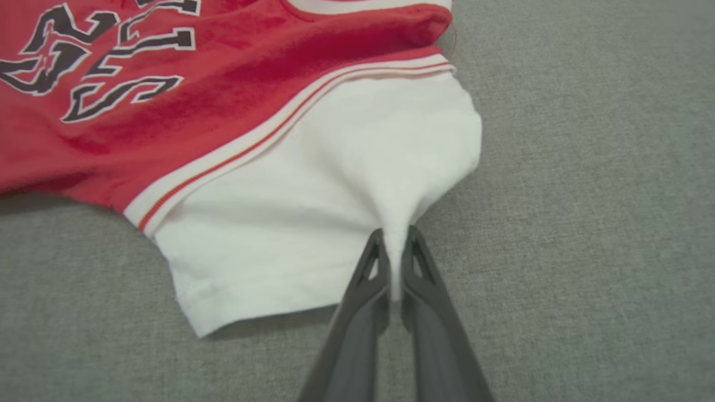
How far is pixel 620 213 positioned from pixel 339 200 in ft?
0.36

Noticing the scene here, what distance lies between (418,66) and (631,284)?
13.2 cm

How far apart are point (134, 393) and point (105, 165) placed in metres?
0.10

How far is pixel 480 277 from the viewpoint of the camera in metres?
0.12

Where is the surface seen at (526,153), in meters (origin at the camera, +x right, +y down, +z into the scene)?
(0.075, -0.021, 0.141)

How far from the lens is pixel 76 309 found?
0.438ft

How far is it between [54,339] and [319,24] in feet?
0.59

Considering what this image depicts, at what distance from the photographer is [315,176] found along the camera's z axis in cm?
13.3

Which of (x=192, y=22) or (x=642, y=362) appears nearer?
(x=642, y=362)

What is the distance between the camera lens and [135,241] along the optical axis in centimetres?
14.4

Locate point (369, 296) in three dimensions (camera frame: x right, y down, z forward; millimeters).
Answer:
(3, 22, 76)

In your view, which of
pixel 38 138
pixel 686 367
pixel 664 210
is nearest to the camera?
pixel 686 367

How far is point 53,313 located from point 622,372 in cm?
21.2

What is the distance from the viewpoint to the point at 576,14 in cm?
20.2

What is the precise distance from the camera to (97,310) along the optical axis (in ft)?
0.43

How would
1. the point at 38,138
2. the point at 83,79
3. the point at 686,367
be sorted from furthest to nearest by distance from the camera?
the point at 83,79, the point at 38,138, the point at 686,367

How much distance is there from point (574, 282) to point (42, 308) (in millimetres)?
208

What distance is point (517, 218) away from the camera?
12.5 centimetres

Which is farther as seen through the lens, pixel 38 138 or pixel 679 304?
pixel 38 138

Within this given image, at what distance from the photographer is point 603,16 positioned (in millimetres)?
200

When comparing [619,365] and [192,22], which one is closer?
[619,365]

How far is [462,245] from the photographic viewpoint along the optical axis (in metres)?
0.12

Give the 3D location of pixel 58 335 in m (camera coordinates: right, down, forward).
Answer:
(-0.117, 0.053, 0.130)
